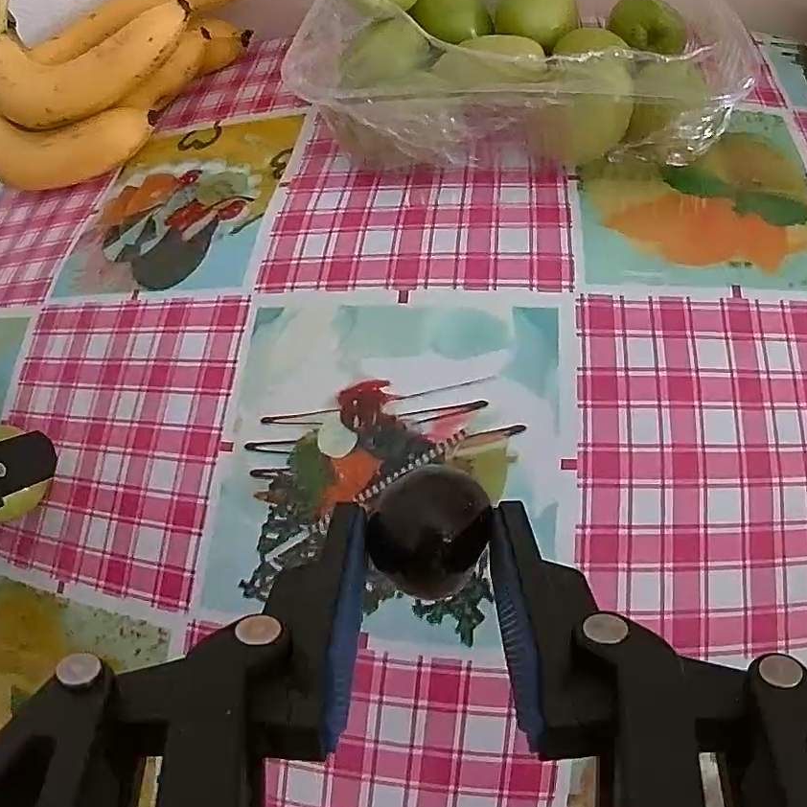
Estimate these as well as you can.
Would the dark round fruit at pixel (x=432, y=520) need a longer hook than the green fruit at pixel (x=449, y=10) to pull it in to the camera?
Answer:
no
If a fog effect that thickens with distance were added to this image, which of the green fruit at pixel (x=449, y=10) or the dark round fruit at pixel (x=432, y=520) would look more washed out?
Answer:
the green fruit
